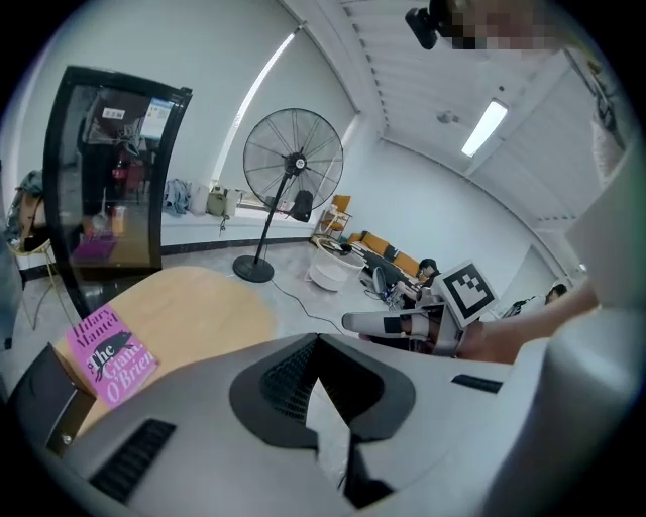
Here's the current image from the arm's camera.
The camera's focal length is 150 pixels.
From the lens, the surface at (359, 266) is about 1.58 m away.
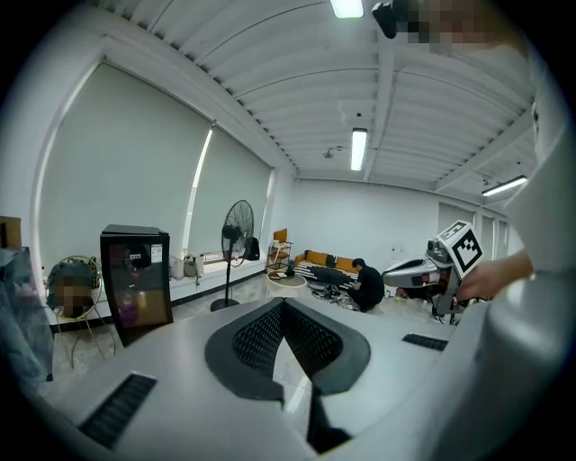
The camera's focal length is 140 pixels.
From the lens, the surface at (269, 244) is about 3.16 m away.
